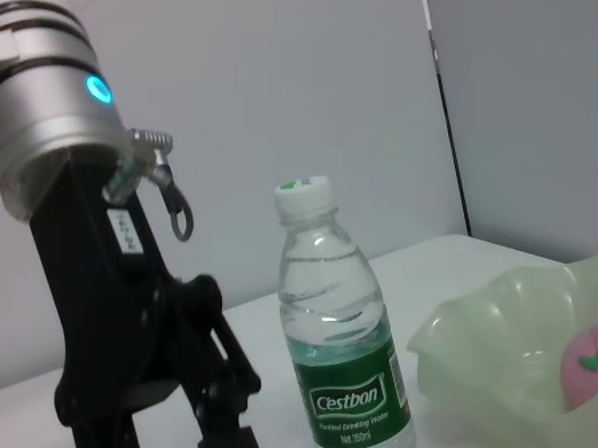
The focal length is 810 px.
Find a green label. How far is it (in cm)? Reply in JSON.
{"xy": [336, 361], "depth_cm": 44.0}
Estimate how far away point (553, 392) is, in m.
0.516
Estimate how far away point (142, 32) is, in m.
0.776
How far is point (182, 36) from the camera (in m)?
0.789
